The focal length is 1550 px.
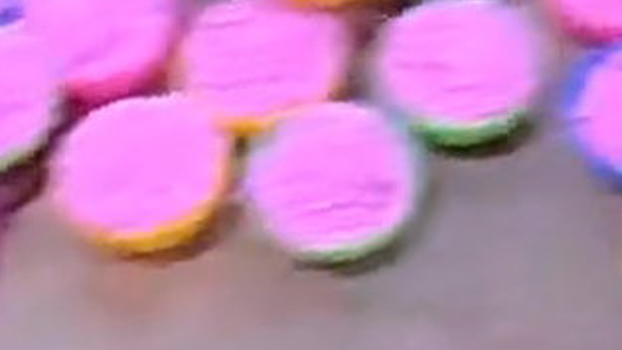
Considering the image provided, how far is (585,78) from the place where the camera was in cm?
54.6

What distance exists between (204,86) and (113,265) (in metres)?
0.072

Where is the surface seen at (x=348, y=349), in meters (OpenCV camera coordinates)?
(0.013, 0.059, 0.528)

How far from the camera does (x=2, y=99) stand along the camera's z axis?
57.1cm

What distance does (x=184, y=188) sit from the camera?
1.796ft

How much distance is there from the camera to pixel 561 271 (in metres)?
0.520

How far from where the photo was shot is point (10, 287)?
0.547 metres

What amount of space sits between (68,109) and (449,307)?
0.519 feet

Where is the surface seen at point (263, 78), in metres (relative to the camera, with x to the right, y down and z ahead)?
(-0.017, -0.035, 0.559)

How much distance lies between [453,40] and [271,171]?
8.7cm

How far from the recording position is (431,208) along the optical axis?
0.540 meters

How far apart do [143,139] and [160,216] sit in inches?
1.13

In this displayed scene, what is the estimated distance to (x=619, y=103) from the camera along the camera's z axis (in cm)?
54.1

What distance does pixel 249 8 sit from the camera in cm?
57.4

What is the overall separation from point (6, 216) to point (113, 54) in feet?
0.245

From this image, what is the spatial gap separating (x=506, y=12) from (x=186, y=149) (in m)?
0.131

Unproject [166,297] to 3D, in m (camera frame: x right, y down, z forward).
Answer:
(-0.050, 0.043, 0.543)

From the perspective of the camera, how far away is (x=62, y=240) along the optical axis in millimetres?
552
